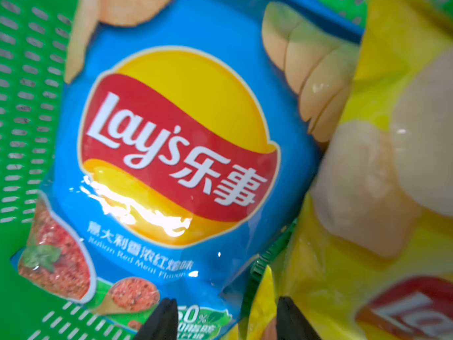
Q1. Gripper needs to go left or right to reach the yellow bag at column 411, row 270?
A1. right

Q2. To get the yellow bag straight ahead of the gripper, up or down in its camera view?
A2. up

